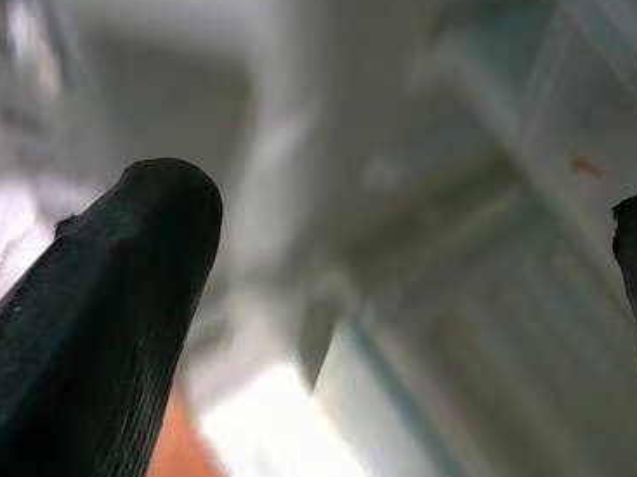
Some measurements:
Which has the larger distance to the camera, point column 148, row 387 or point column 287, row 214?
My answer is point column 287, row 214.
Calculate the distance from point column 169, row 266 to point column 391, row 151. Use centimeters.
I get 13.7 centimetres.
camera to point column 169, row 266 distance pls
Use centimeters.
8.3 centimetres from the camera.
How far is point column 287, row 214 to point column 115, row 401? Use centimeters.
That's roughly 15.5 centimetres.
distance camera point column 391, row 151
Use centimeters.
Depth: 21.1 centimetres.
